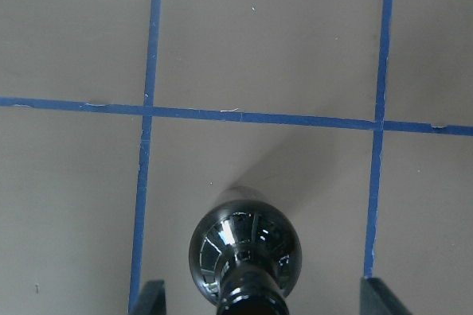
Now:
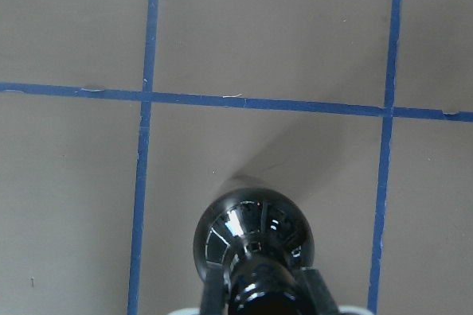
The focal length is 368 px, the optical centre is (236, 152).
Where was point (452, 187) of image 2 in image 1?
[441, 198]
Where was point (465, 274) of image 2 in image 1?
[454, 282]
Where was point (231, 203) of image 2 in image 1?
[224, 214]
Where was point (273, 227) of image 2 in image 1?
[262, 237]
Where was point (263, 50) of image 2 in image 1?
[259, 67]
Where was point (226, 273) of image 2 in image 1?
[217, 279]
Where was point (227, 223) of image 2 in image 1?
[220, 233]
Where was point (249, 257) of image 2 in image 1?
[238, 264]
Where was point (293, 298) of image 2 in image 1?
[273, 302]
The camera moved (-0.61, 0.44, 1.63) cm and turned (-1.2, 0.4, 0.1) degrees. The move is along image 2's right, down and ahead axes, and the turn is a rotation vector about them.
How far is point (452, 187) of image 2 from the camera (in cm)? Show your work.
Same point in image 1: (441, 198)
Lens distortion: small
Corrected for the turn = (441, 198) rotated by (1.2, -0.4, -0.1) degrees = (437, 190)
Parallax in x = 437 - 452 = -15 px
Pixels from centre = 437 - 236 = 201 px
Depth = (focal length × move right - pixels from centre × move ahead) / parallax = (368 × (-0.61) - 201 × 1.63) / (-15) = (-224.48 - 327.63) / (-15) = -552.11 / (-15) = 36.8 cm
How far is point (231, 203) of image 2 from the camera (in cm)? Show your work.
Same point in image 1: (224, 214)
Lens distortion: small
Corrected for the turn = (224, 214) rotated by (1.2, -0.4, -0.1) degrees = (222, 206)
Parallax in x = 222 - 231 = -9 px, too small to triangulate
Estimated depth ≈ 22.0 cm
